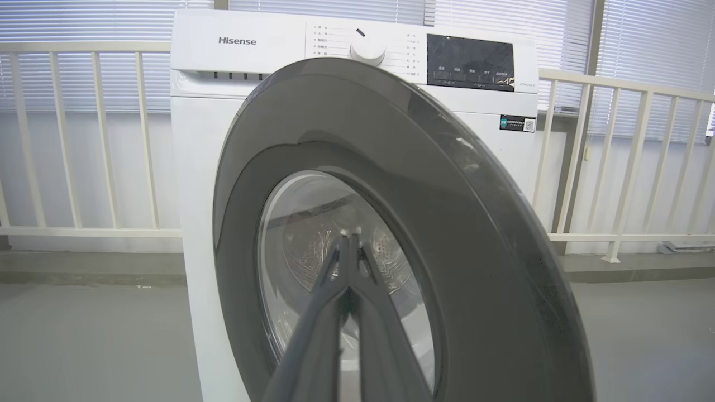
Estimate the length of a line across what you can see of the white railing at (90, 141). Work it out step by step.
Physical size ≈ 77.5 cm
Edges: (90, 42), (90, 236)
Size in pixels = 236 − 42 = 194 px
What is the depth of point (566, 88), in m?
1.18
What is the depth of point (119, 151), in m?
1.12
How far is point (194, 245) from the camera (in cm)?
46.4
